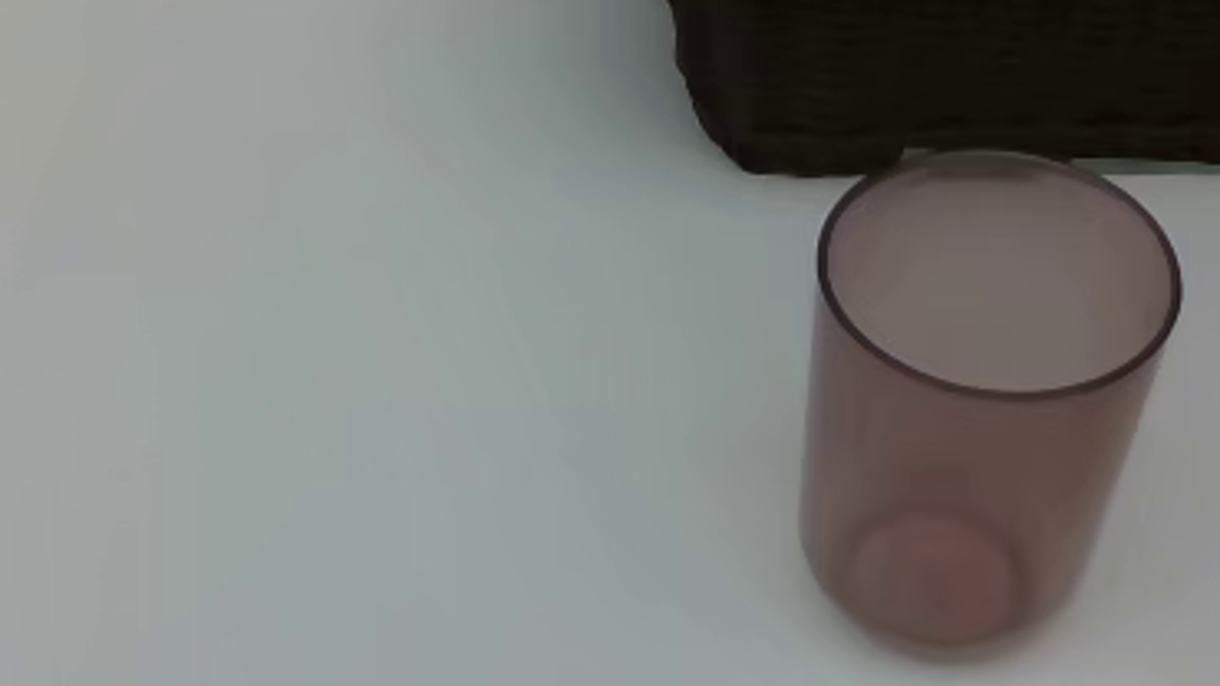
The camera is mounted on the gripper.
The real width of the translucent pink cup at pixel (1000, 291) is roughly 0.064 meters.
